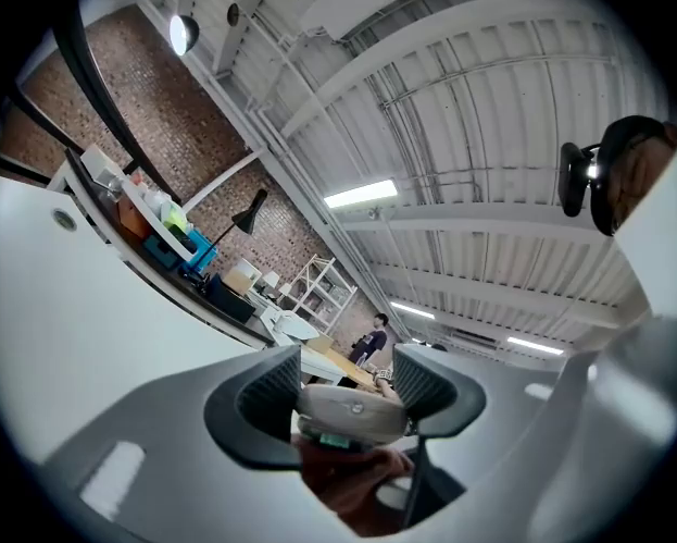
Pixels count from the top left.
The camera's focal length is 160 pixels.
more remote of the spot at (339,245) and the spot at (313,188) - the spot at (339,245)
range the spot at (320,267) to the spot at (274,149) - 2.35 metres
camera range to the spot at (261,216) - 2.56 metres
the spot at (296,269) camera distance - 3.15 metres
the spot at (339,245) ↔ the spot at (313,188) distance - 1.46 metres
